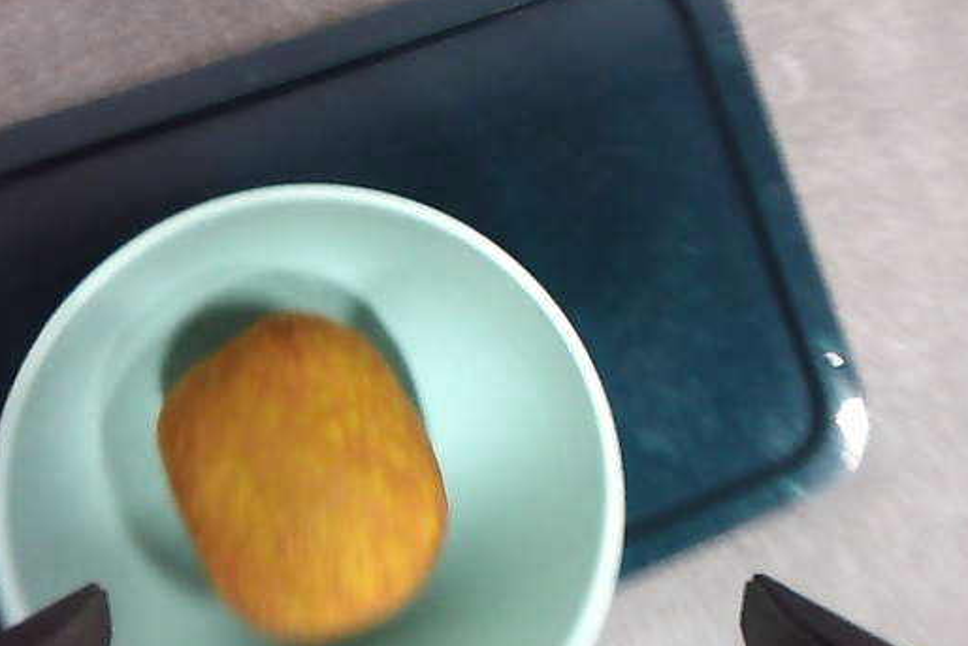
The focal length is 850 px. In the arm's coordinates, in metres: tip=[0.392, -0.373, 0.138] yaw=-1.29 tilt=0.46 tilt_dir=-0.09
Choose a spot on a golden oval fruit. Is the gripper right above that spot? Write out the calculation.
Golden oval fruit: pixel (304, 477)
Spot straight below the gripper: (387, 557)
Error right in the image ≈ -0.017 m
Error up in the image ≈ 0.017 m
Image right, in the arm's axes = (cos(yaw), sin(yaw)) = (cos(-1.29), sin(-1.29)) = (0.277, -0.961)
Image up, in the arm's axes = (-sin(yaw), cos(yaw)) = (0.961, 0.277)
Move = error right · image right + error up · image up = -0.017 · (0.277, -0.961) + 0.017 · (0.961, 0.277) = (0.012, 0.021) m
New position = tip + move = (0.392, -0.373) + (0.012, 0.021) = (0.404, -0.352) m
Length of the move = √(0.012² + 0.021²) = 0.024 m
Lined up (within 0.02 m)? 0.024 ≥ 0.02, so no
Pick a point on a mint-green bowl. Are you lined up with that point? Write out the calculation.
Mint-green bowl: pixel (539, 370)
Spot straight below the gripper: (387, 557)
Error right in the image ≈ 0.034 m
Error up in the image ≈ 0.040 m
Image right, in the arm's axes = (cos(yaw), sin(yaw)) = (cos(-1.29), sin(-1.29)) = (0.277, -0.961)
Image up, in the arm's axes = (-sin(yaw), cos(yaw)) = (0.961, 0.277)
Move = error right · image right + error up · image up = 0.034 · (0.277, -0.961) + 0.040 · (0.961, 0.277) = (0.048, -0.022) m
New position = tip + move = (0.392, -0.373) + (0.048, -0.022) = (0.440, -0.395) m
Length of the move = √(0.048² + (-0.022)²) = 0.053 m
Lined up (within 0.02 m)? 0.053 ≥ 0.02, so no
